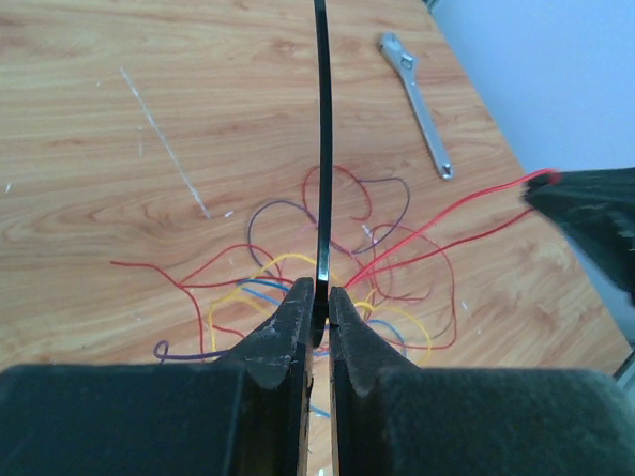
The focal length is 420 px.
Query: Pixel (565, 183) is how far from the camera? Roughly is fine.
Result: about 0.19 m
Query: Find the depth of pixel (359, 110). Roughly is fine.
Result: about 0.53 m
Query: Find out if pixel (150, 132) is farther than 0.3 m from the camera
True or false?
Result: true
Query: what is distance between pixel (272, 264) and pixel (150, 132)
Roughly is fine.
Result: about 0.16 m
